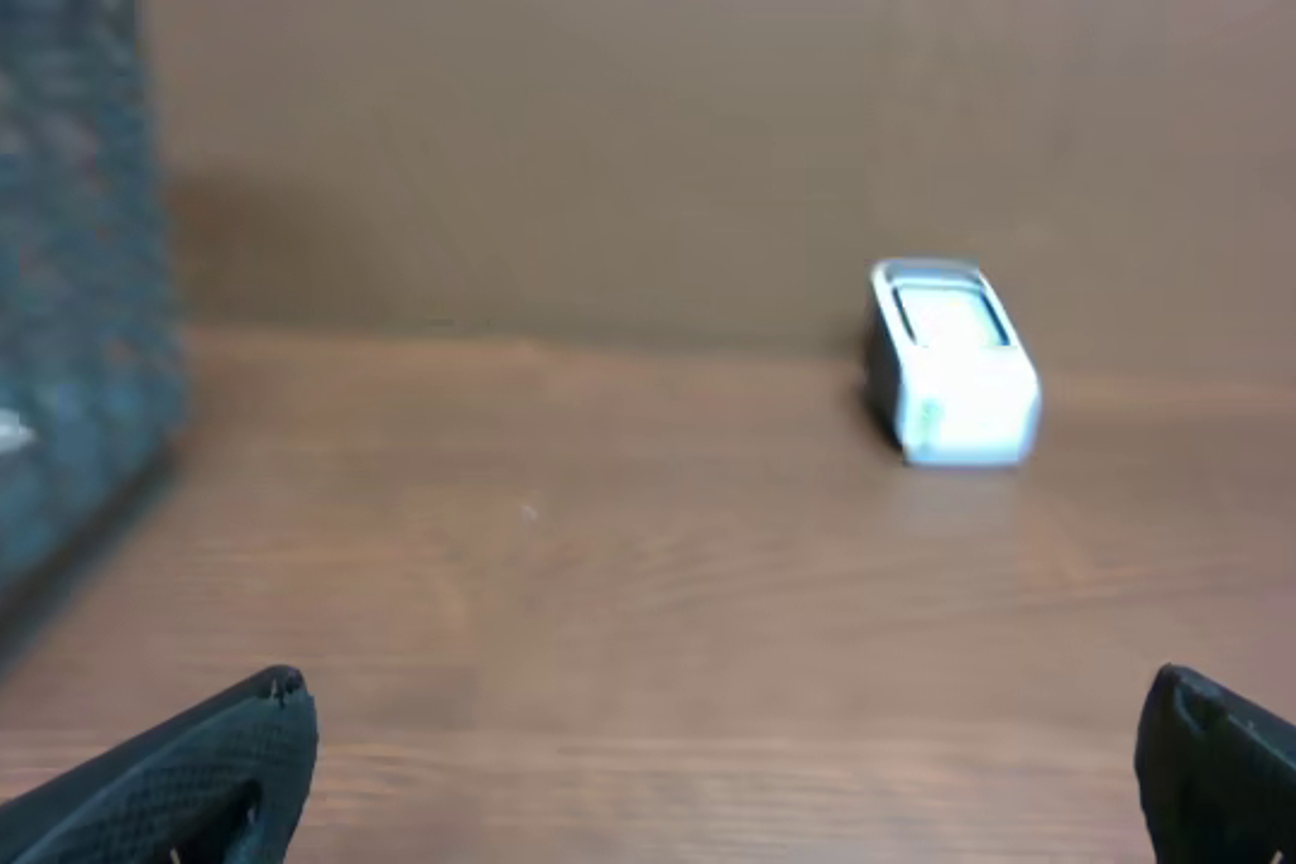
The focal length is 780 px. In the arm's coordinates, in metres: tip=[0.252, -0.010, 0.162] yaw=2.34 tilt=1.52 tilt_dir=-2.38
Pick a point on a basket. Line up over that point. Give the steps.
Basket: at (42, 361)
Where the gripper would land: below the picture
Gap right in the picture: about -0.244 m
Gap up in the picture: about 0.197 m
Picture right, in the arm's axes = (cos(yaw), sin(yaw)) = (cos(2.34), sin(2.34)) = (-0.696, 0.718)
Picture up, in the arm's axes = (-sin(yaw), cos(yaw)) = (-0.718, -0.696)
Move = gap right * picture right + gap up * picture up = -0.244 * (-0.696, 0.718) + 0.197 * (-0.718, -0.696) = (0.028, -0.312) m
Goal = tip + move = (0.252, -0.010) + (0.028, -0.312) = (0.280, -0.322) m
Distance to move = sqrt(0.028^2 + (-0.312)^2) = 0.313 m
Lined up to begin with (within 0.02 m)? 0.313 >= 0.02, so no
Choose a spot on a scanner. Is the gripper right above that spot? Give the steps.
Scanner: at (951, 361)
Where the gripper would land: below the picture
Gap right in the picture: about 0.162 m
Gap up in the picture: about 0.382 m
Picture right, in the arm's axes = (cos(yaw), sin(yaw)) = (cos(2.34), sin(2.34)) = (-0.696, 0.718)
Picture up, in the arm's axes = (-sin(yaw), cos(yaw)) = (-0.718, -0.696)
Move = gap right * picture right + gap up * picture up = 0.162 * (-0.696, 0.718) + 0.382 * (-0.718, -0.696) = (-0.387, -0.150) m
Goal = tip + move = (0.252, -0.010) + (-0.387, -0.150) = (-0.135, -0.160) m
Distance to move = sqrt((-0.387)^2 + (-0.150)^2) = 0.415 m
Lined up (within 0.02 m)? 0.415 >= 0.02, so no
